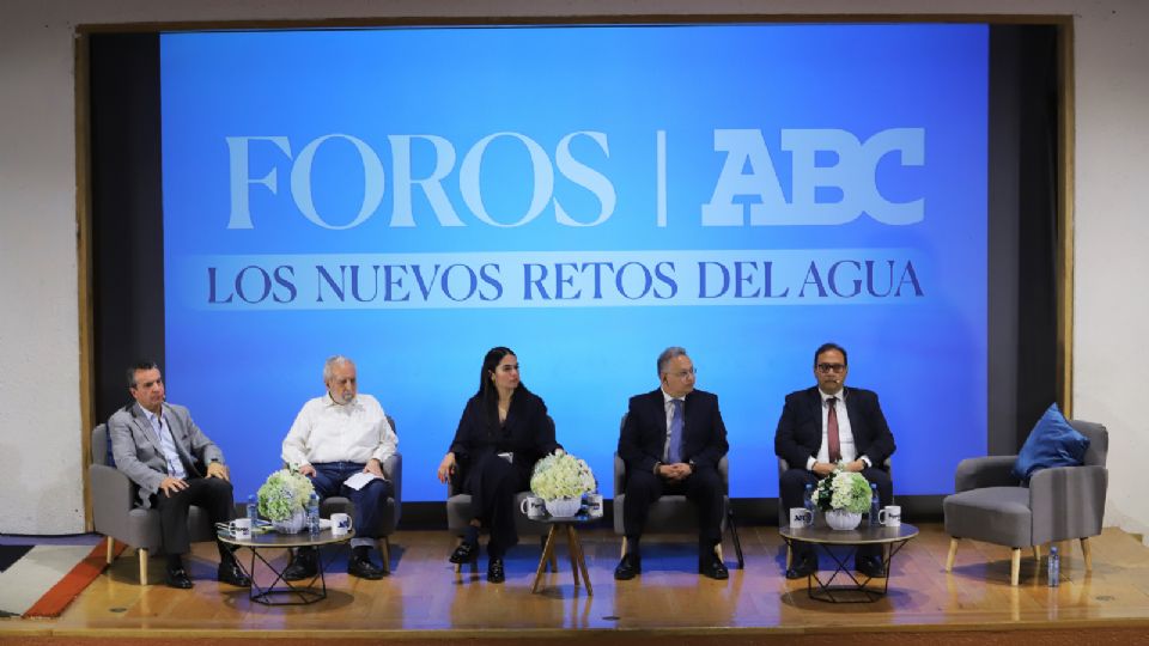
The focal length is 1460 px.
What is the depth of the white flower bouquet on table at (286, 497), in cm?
633.6
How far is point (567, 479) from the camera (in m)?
6.496
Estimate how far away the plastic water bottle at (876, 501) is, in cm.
651.2
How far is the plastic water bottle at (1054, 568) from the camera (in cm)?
660.9
